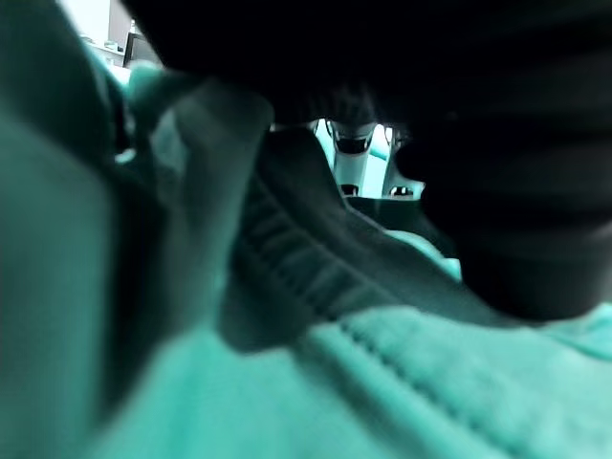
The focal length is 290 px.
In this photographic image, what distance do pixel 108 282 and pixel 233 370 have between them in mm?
32

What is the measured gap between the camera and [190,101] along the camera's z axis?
78mm

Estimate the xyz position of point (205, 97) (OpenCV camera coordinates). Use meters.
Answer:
(-0.030, -0.040, 0.081)

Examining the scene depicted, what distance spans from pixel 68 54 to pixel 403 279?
0.321 feet

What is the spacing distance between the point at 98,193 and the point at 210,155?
29mm

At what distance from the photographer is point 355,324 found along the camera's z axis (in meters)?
0.066

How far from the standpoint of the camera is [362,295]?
71mm

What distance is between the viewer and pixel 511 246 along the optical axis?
74mm

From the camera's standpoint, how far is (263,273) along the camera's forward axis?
7.5cm

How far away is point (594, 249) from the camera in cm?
7.0

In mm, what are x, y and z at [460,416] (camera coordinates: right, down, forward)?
(29, 35, 57)

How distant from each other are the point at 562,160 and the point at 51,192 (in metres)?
0.102

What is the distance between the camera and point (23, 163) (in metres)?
0.051

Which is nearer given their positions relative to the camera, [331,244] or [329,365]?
[329,365]

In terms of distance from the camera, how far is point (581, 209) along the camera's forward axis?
0.217ft

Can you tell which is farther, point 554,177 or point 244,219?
point 244,219

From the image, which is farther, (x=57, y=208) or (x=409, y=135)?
(x=409, y=135)

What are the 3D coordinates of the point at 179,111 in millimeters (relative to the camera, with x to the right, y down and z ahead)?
(-35, -33, 76)

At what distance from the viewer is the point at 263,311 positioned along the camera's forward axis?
7.0cm
